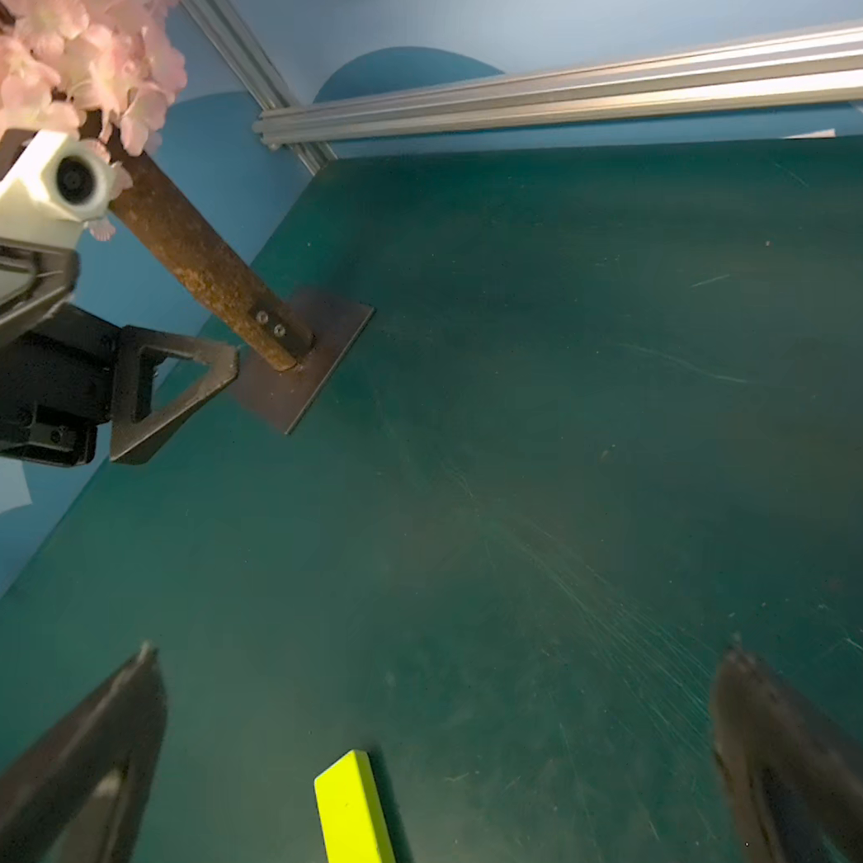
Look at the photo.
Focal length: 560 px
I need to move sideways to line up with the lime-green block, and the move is 37 mm left.
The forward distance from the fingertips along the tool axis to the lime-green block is 104 mm.
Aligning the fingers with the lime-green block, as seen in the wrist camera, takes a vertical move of 242 mm down.
